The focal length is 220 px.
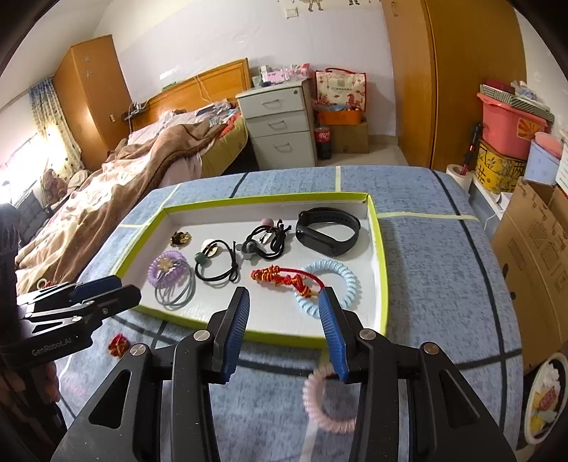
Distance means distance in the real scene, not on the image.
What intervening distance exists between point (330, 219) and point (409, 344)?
0.15 meters

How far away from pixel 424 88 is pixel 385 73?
2.379 feet

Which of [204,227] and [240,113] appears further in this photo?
[240,113]

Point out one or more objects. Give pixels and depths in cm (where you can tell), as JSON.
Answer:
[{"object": "pink coil tie", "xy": [325, 402]}, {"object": "black band", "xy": [328, 231]}, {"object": "brown blanket", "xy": [117, 185], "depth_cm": 69.9}, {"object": "light blue coil", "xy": [337, 281], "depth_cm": 18.3}, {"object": "red knot cord", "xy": [284, 279]}]

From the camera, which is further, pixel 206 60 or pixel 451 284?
pixel 206 60

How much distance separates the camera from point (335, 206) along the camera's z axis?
228 millimetres

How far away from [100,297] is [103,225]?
0.58 m

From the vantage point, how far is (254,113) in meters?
1.13

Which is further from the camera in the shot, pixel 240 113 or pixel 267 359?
pixel 240 113

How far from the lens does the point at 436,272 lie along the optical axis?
6.38 inches

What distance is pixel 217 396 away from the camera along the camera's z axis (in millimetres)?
128

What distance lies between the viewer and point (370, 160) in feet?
4.37

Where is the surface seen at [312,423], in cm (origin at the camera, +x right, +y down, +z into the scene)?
(2.0, 12.3, 10.6)

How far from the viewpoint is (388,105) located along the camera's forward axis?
1.27 metres

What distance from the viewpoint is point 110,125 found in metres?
1.47

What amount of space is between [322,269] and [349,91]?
1450 millimetres

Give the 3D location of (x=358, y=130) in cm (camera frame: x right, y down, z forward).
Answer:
(51.4, -73.9, 129.6)

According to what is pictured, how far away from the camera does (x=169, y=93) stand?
146.1cm
